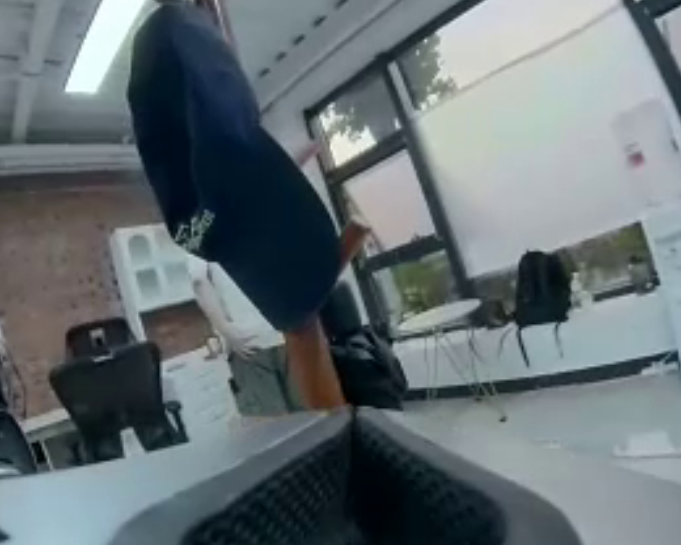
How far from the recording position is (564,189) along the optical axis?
84.15 inches

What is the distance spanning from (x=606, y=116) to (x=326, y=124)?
2.220 m

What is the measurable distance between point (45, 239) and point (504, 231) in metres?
3.341

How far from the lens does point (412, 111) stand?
272.3 cm

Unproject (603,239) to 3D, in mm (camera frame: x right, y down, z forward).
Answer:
(1535, -159, 2030)

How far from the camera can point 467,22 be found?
2309mm

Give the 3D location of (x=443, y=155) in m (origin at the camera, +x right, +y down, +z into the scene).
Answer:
(0.728, -0.814, 2.630)

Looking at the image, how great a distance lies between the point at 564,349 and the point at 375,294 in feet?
5.075

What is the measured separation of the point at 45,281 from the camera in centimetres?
262.7

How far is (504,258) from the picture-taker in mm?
2467

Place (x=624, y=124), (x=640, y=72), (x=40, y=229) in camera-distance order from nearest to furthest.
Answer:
(x=624, y=124) → (x=640, y=72) → (x=40, y=229)

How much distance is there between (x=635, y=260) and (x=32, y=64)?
356.7 centimetres

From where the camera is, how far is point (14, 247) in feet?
8.175

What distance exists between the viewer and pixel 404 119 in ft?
8.989

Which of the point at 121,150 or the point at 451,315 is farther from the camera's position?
the point at 121,150

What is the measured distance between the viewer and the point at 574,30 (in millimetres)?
1883

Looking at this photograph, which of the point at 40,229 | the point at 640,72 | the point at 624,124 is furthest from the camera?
the point at 40,229

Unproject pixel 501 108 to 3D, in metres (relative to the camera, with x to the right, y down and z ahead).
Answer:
(1.048, -1.050, 2.295)

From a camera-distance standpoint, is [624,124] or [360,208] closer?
[624,124]

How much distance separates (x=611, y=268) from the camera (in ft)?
6.654

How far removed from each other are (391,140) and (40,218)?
2795mm

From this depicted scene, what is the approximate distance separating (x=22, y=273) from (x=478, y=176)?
3.347 metres

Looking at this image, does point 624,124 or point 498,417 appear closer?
point 624,124
